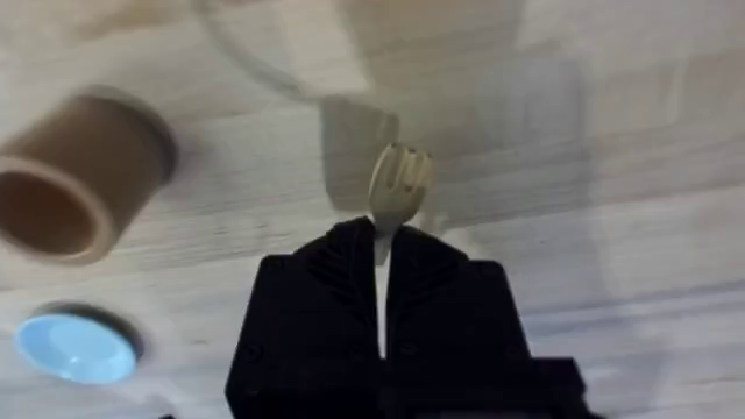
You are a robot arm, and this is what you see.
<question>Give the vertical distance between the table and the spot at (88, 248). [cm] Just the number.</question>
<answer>5.5</answer>
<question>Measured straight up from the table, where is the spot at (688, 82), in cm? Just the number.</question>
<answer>0.0</answer>
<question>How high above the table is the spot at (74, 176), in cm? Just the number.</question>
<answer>5.4</answer>
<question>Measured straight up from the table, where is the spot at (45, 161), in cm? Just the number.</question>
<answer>5.4</answer>
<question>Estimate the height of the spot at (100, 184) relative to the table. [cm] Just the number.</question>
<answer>5.0</answer>
